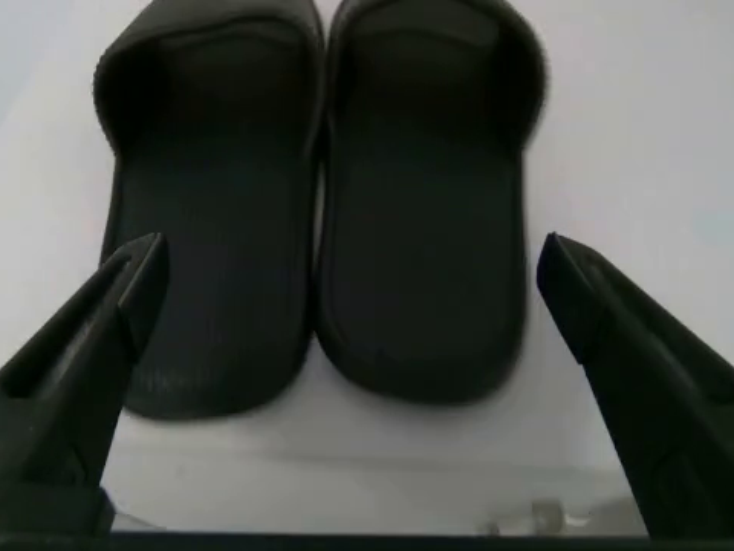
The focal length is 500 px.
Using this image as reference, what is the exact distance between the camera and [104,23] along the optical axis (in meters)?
0.260

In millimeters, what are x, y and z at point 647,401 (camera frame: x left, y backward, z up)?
(-47, -88, -21)

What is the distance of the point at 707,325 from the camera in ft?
0.599

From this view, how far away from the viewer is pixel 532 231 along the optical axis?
0.199 meters

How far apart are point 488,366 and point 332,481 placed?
5.8 centimetres

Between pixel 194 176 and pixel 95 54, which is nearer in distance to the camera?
pixel 194 176

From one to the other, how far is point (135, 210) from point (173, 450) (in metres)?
0.084

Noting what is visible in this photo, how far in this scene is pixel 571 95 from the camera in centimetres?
25.5

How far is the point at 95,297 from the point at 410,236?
104mm

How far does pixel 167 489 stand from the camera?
0.141 metres

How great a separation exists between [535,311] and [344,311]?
68 mm

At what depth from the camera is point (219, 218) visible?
171 mm

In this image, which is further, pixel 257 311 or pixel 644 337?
pixel 257 311

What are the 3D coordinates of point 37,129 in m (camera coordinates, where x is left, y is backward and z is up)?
(0.150, -0.212, 0.066)

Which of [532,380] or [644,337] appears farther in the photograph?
[532,380]

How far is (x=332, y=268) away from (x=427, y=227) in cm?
3.6

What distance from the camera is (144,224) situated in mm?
167

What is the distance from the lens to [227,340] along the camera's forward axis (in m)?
0.148

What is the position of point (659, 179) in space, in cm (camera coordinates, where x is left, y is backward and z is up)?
(-12.5, -22.4, 4.1)

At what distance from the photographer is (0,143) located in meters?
0.206

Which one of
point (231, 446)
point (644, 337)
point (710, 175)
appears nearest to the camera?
point (644, 337)

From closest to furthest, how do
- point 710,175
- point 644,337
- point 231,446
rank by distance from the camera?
point 644,337 < point 231,446 < point 710,175

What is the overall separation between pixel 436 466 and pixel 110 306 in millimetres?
101
